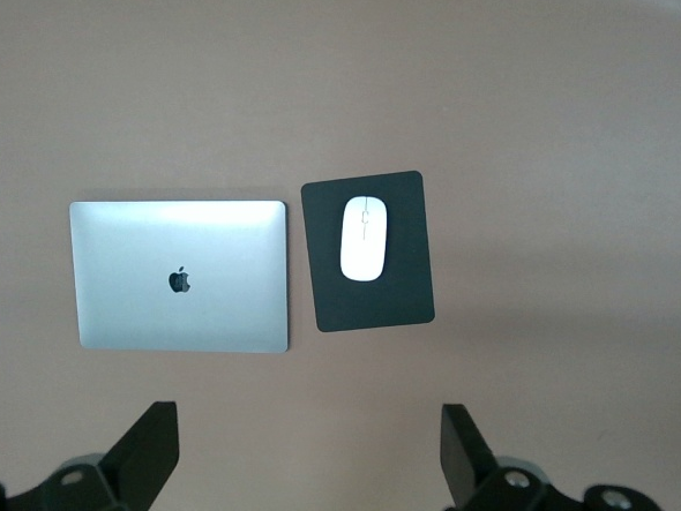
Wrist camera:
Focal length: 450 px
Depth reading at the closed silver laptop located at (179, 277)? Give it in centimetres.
62
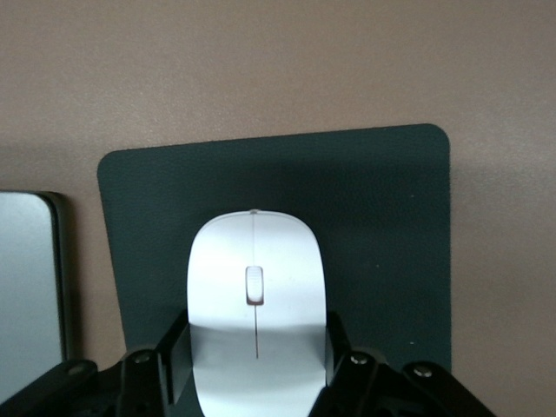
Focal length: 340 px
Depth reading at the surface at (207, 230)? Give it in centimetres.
14
